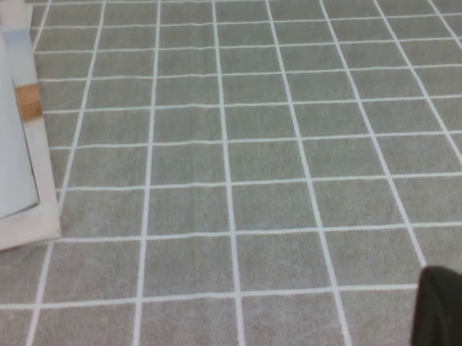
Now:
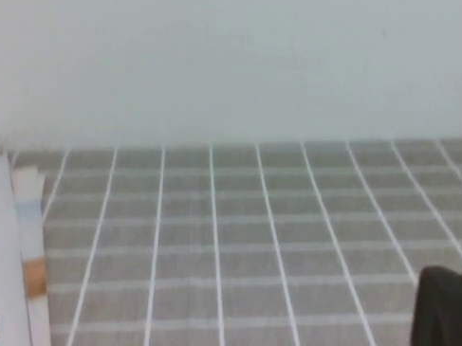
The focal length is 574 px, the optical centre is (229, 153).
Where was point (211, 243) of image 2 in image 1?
[213, 70]
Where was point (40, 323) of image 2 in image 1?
[37, 143]
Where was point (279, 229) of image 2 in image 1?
[285, 57]
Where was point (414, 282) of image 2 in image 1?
[428, 102]
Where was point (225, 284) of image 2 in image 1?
[228, 107]
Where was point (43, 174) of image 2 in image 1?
[30, 5]
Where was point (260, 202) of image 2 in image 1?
[266, 30]
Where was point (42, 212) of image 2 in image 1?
[32, 41]
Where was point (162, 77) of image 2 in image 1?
out of view
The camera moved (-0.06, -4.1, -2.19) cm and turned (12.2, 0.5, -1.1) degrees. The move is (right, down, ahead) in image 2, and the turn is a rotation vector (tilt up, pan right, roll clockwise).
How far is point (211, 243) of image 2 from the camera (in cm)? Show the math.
Same point in image 1: (213, 70)
Lens distortion: small
With the camera's turn undone = (213, 70) rotated by (-12.2, -0.5, 1.1) degrees = (209, 193)
Shift in y = 193 - 243 = -50 px
Pixels from centre = 193 - 153 = 40 px
Depth = (focal length * move down - pixels from centre * move ahead) / shift = (574 * (-4.1) - 40 * (-2.19)) / (-50) = (-2353.4 - (-87.6)) / (-50) = -2265.8 / (-50) = 45.3 cm
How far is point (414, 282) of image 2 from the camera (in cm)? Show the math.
Same point in image 1: (428, 102)
Lens distortion: small
With the camera's turn undone = (428, 102) rotated by (-12.2, -0.5, 1.1) degrees = (423, 228)
Shift in y = 228 - 282 = -54 px
Pixels from centre = 228 - 153 = 75 px
Depth = (focal length * move down - pixels from centre * move ahead) / shift = (574 * (-4.1) - 75 * (-2.19)) / (-54) = (-2353.4 - (-164.25)) / (-54) = -2189.15 / (-54) = 40.5 cm
